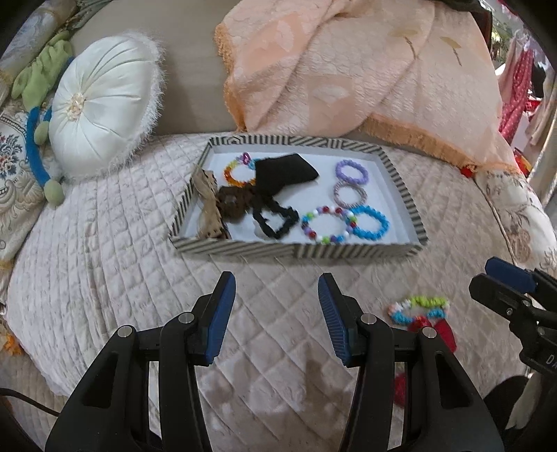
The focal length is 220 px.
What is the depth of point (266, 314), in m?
0.210
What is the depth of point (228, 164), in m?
0.345
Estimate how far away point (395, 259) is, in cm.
25.2
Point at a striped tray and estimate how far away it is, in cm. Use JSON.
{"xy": [192, 245], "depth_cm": 23.5}
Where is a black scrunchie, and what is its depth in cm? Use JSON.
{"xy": [260, 201], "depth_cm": 27.9}
